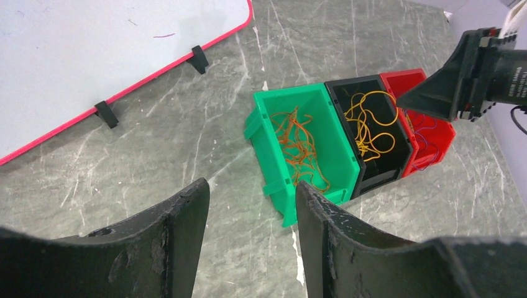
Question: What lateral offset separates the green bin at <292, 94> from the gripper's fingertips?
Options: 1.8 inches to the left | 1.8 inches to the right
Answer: 1.8 inches to the right

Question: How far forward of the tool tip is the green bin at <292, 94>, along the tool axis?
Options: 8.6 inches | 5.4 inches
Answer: 8.6 inches

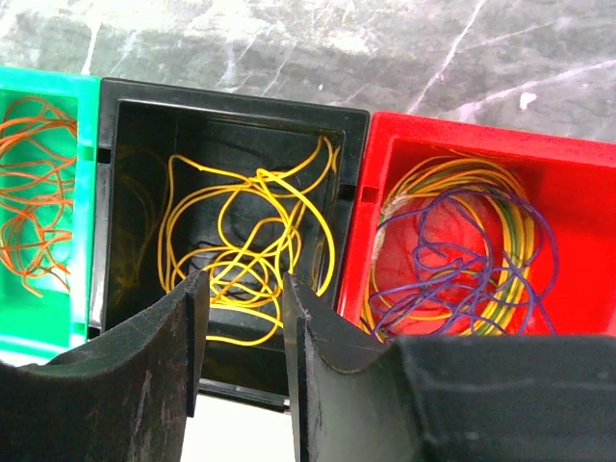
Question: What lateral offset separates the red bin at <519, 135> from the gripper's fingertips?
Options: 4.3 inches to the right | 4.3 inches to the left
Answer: 4.3 inches to the right

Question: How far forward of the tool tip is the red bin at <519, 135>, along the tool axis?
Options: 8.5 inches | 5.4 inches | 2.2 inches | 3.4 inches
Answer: 2.2 inches

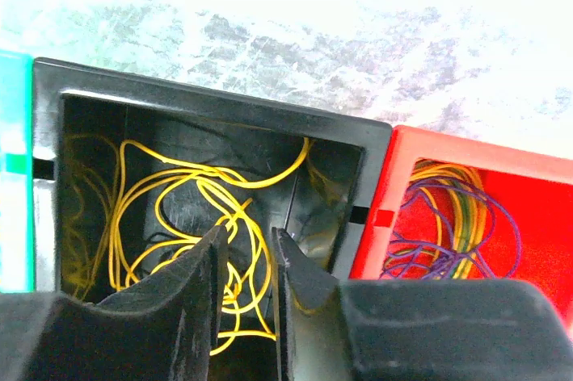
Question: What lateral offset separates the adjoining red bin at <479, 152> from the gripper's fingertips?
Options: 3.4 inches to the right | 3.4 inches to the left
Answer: 3.4 inches to the right

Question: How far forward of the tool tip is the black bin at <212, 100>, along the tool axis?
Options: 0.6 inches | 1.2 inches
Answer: 0.6 inches

